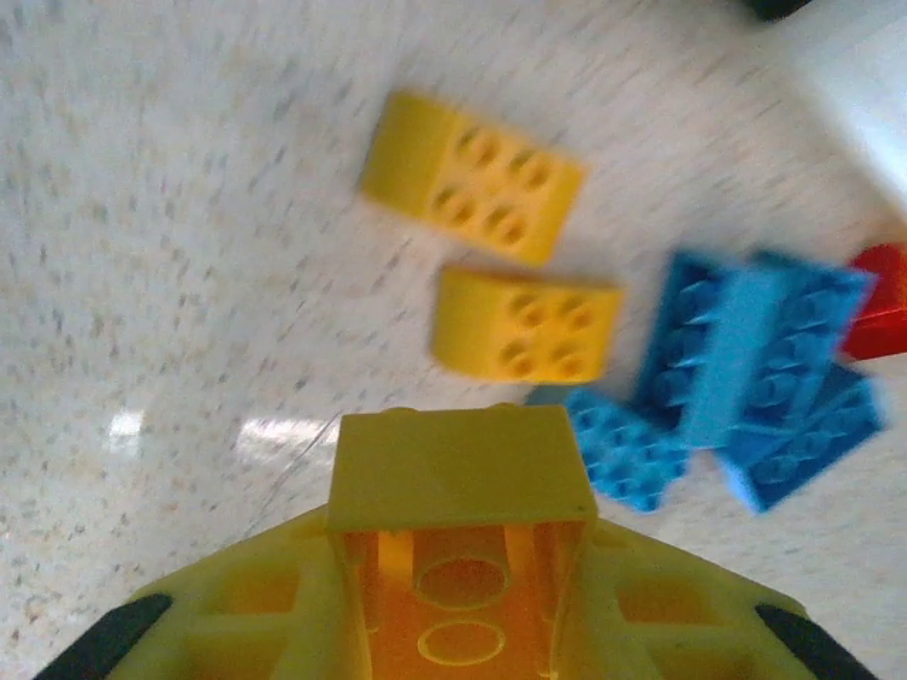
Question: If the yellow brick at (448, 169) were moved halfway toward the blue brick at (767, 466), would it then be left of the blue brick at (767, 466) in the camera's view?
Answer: Yes.

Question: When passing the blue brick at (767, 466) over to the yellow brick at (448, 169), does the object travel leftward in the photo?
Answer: Yes.

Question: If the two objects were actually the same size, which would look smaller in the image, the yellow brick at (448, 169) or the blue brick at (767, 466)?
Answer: The blue brick.

